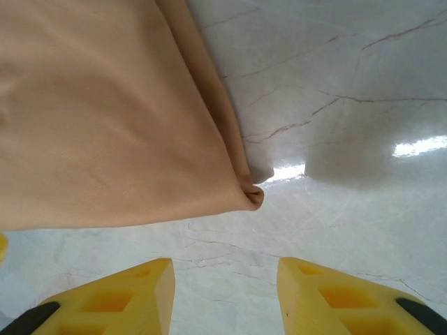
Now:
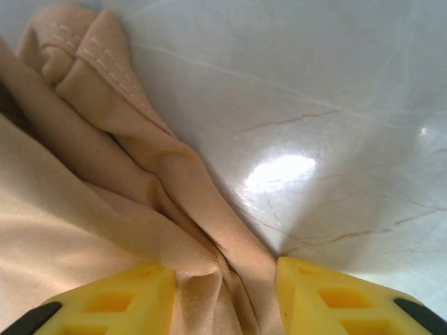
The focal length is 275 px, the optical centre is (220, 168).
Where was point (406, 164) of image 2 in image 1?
[311, 54]
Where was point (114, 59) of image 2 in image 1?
out of view
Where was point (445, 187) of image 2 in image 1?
[341, 74]
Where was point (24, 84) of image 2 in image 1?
out of view
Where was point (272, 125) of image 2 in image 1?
[217, 24]
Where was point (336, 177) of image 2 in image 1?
[265, 71]
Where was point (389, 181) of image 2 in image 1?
[302, 72]
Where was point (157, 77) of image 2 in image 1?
out of view
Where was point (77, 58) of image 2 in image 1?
out of view
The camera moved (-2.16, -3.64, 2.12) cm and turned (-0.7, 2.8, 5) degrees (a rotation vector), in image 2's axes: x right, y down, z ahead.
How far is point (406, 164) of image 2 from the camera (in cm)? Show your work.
Match in image 1: (311, 54)
Lens distortion: small
With the camera's turn undone = (311, 54) rotated by (0.7, -2.8, -5) degrees = (287, 45)
Disparity in x = 287 − 406 = -119 px
Pixels from centre = 287 − 220 = 67 px
Depth = (focal length × move right − pixels from centre × move ahead) / disparity = (275 × (-2.16) − 67 × 2.12) / (-119) = (-594 − 142.04) / (-119) = -736.04 / (-119) = 6.2 cm
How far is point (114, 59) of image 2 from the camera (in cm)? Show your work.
Match in image 1: out of view, so can't triangulate
Estimated depth ≈ 6.4 cm
